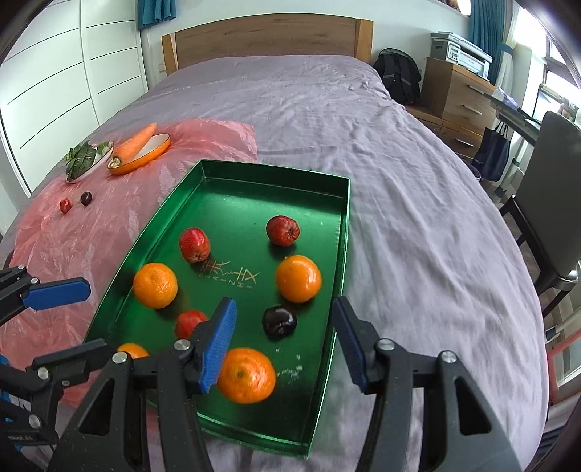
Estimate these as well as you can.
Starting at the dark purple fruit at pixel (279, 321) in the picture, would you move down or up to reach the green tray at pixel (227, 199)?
up

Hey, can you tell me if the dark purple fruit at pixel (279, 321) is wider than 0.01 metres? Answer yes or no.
yes

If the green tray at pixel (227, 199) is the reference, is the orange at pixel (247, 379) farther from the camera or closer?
closer

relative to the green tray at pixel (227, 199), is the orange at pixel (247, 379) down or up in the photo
down

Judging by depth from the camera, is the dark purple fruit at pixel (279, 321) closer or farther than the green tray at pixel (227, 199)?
closer

